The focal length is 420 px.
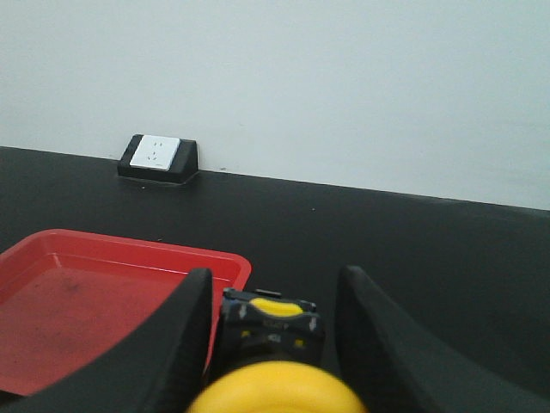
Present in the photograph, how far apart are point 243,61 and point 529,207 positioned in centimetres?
63.3

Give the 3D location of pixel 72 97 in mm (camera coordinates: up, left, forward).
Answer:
(219, 457, 974)

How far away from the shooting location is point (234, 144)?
3.051 feet

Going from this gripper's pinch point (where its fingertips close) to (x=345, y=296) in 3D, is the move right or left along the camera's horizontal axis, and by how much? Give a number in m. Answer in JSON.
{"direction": "right", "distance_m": 0.018}

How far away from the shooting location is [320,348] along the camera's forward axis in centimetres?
10.3

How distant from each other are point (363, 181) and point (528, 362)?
483 mm

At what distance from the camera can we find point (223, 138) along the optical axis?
0.930m

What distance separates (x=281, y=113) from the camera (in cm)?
87.8

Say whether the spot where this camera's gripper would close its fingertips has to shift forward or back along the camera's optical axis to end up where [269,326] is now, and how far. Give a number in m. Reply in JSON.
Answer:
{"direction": "back", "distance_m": 0.019}

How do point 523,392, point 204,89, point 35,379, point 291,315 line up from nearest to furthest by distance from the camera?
point 523,392 < point 291,315 < point 35,379 < point 204,89

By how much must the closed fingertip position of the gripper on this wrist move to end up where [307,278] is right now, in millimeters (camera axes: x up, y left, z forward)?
(-90, -47, 482)

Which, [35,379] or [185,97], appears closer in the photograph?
[35,379]

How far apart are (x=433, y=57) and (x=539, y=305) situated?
448 mm

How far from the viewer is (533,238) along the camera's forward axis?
731 millimetres

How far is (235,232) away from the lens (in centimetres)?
71.3

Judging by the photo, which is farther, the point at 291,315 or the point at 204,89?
the point at 204,89

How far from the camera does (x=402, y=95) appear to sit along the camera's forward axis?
0.810 meters

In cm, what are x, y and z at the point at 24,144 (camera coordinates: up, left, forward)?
(12.3, 61.4, 105.7)

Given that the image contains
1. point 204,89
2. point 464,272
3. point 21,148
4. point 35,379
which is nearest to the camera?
point 35,379

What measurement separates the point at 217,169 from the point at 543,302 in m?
0.655

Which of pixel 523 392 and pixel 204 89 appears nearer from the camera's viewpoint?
pixel 523 392

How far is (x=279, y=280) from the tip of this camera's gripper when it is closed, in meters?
0.484

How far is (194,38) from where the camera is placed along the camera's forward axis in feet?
2.794

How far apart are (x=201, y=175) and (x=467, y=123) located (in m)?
0.549

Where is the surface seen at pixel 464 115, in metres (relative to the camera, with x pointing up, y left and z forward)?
(0.146, -0.357, 0.802)

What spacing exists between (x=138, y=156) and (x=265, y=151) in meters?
0.273

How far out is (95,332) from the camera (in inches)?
19.32
